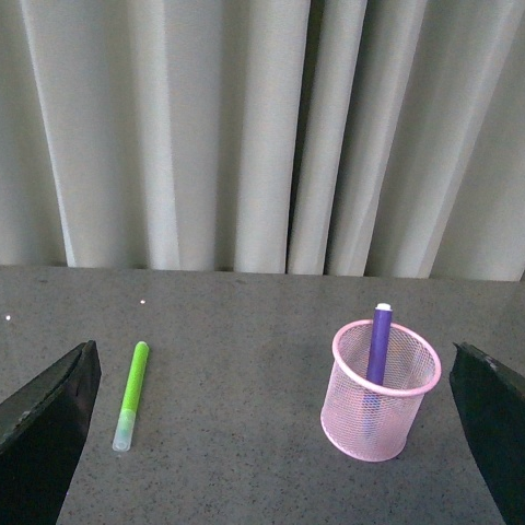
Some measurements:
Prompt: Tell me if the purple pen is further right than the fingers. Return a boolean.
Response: true

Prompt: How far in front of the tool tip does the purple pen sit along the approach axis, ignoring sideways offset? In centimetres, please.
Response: 24.7 cm

